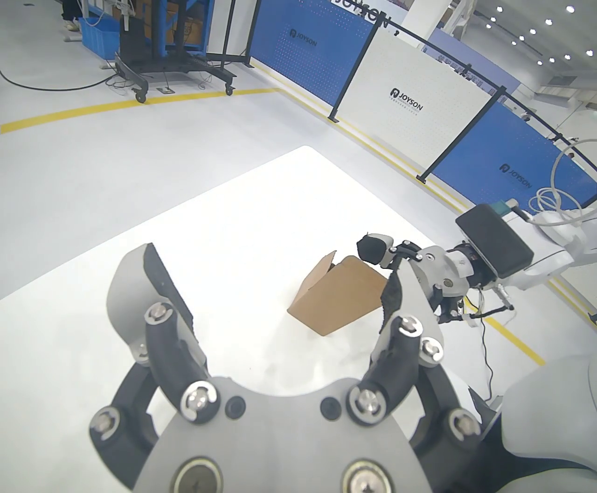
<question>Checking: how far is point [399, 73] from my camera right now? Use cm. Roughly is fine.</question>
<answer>238 cm</answer>
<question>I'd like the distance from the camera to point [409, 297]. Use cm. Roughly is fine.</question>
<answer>10 cm</answer>
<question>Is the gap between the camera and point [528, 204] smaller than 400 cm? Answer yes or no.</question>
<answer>yes</answer>
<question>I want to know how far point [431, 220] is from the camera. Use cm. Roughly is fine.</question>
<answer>226 cm</answer>
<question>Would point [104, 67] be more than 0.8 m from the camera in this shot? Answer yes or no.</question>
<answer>yes</answer>
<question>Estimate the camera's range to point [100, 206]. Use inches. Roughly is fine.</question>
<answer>41 in</answer>
